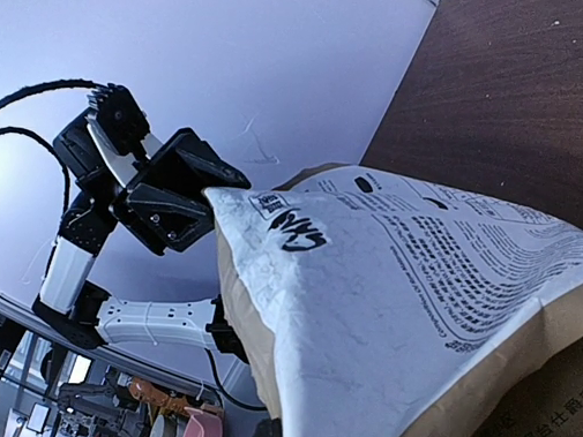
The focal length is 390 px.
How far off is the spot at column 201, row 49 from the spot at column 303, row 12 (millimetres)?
216 mm
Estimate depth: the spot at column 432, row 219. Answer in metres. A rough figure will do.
0.16 m
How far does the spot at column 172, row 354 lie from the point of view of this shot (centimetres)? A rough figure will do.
76 cm
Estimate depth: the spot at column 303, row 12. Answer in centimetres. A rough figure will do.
71 cm
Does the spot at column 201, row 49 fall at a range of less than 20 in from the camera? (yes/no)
no
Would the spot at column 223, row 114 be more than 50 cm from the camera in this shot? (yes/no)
yes
